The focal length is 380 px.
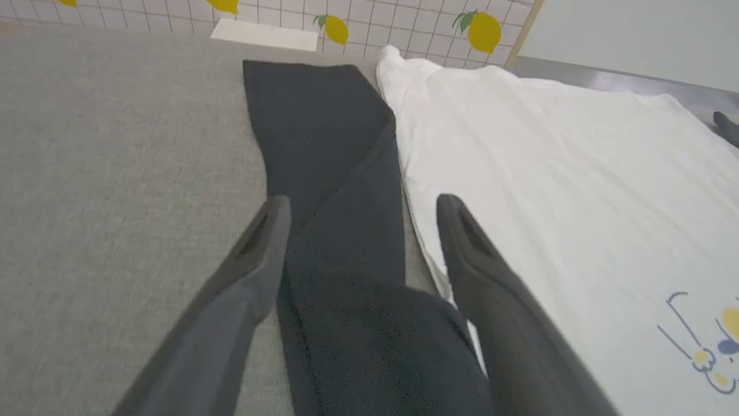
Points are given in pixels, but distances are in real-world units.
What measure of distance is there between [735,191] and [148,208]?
1.519 feet

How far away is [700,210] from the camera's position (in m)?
0.30

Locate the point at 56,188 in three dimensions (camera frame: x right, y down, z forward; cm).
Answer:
(-18.9, -1.2, 21.3)

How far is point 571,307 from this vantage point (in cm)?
22.5

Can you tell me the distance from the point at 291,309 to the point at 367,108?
7.12 inches

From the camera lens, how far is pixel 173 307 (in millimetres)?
183

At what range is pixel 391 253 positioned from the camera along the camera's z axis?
22.1 centimetres

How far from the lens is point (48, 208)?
0.667ft

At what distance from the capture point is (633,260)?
255 millimetres

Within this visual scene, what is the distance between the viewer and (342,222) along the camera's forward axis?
0.747ft

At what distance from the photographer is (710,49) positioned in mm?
1121

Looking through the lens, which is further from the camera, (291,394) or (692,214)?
(692,214)

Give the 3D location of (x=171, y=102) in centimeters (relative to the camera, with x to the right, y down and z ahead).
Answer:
(-15.4, -8.2, 27.8)

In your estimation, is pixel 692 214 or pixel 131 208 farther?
pixel 692 214

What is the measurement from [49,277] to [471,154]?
0.907ft

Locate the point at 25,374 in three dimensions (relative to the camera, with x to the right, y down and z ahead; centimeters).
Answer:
(-14.9, 7.3, 15.4)

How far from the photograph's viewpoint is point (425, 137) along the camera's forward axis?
29.9 cm

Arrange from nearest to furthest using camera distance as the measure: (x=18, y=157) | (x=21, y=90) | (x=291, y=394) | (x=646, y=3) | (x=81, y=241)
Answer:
(x=291, y=394) → (x=81, y=241) → (x=18, y=157) → (x=21, y=90) → (x=646, y=3)

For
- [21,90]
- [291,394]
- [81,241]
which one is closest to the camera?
[291,394]

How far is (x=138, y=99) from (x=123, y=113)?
1.9 centimetres

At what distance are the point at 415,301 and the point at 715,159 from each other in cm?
36.2

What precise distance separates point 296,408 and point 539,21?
117.0 centimetres
